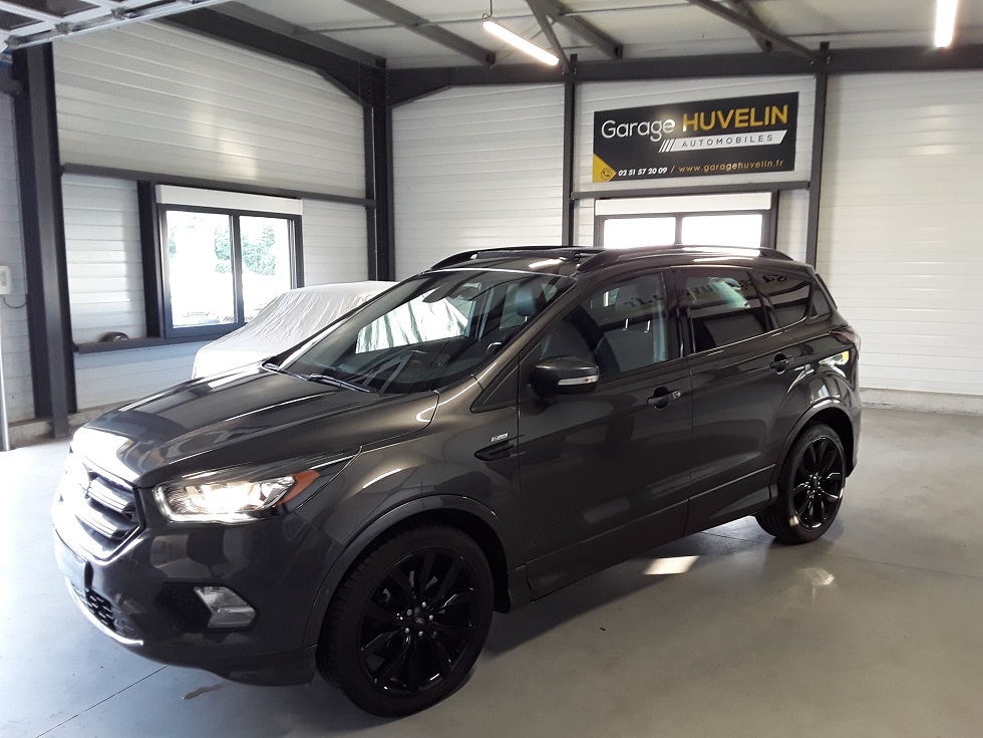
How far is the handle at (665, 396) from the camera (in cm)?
339.5
